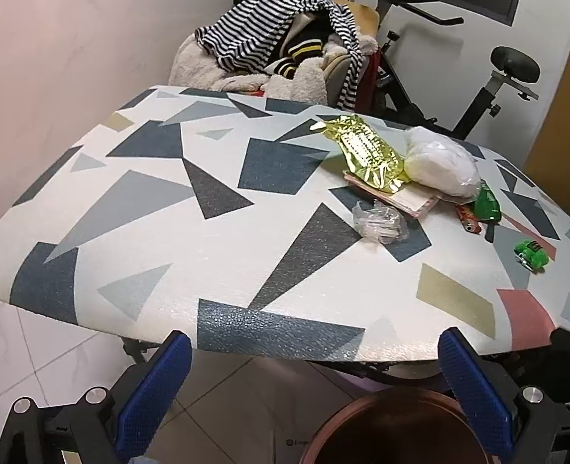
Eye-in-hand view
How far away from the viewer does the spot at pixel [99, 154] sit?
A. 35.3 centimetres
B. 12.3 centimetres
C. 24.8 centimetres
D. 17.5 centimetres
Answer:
A.
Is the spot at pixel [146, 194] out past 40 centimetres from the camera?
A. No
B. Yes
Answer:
A.
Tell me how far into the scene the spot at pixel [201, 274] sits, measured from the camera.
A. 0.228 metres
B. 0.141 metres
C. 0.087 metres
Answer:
A.
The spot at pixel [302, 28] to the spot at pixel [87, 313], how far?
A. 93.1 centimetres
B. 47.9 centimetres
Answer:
A.
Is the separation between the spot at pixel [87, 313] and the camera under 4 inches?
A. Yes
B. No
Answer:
B.
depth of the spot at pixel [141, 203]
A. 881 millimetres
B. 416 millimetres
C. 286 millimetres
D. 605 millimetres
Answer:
C.
